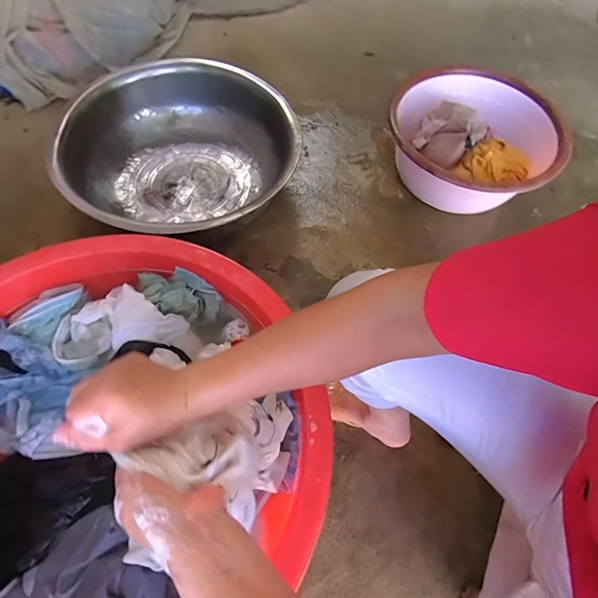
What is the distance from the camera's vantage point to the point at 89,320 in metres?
0.66

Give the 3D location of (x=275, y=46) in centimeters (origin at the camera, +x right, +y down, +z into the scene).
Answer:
(-7.2, -78.8, 117.8)

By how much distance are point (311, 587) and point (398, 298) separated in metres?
0.55

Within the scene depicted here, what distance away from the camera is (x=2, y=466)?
561mm

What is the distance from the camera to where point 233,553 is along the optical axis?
0.27m

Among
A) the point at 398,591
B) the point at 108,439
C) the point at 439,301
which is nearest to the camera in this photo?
the point at 439,301

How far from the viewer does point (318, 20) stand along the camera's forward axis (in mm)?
1325

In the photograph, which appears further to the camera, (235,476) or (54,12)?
(54,12)

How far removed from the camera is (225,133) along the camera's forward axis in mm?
1020

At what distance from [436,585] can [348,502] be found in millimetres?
178

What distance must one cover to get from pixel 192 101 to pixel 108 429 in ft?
2.98

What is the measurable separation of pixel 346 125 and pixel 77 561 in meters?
1.09

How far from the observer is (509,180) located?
2.902ft

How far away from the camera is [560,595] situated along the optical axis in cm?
36.6

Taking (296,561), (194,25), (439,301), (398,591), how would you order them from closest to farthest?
(439,301), (296,561), (398,591), (194,25)

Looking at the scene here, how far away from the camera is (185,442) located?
0.34 meters

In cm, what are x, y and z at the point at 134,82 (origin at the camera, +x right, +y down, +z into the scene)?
(-38.9, -51.1, 89.5)

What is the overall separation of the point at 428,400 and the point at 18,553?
57.4 centimetres

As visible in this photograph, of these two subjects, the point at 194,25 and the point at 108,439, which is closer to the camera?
the point at 108,439

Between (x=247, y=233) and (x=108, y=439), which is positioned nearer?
(x=108, y=439)

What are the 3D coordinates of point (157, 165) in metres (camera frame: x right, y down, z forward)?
(-0.369, -0.347, 0.985)

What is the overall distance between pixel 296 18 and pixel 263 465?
1478 mm

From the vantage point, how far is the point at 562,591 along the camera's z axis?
36.4 centimetres
